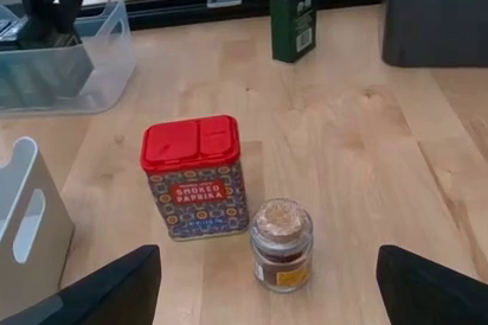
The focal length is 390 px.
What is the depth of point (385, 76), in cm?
42.1
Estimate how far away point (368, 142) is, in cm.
35.1
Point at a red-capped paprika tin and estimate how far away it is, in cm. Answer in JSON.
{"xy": [192, 172], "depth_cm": 25.1}
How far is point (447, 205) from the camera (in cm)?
29.4
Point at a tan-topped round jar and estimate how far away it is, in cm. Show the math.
Position in the image: (280, 244)
Edge pixels: (251, 245), (312, 245)
Size in pixels = 312 - 251 = 61 px
Real size ≈ 3.7 cm
Depth = focal length · real size / size in pixels = 390 · 3.7 / 61 = 23.7 cm
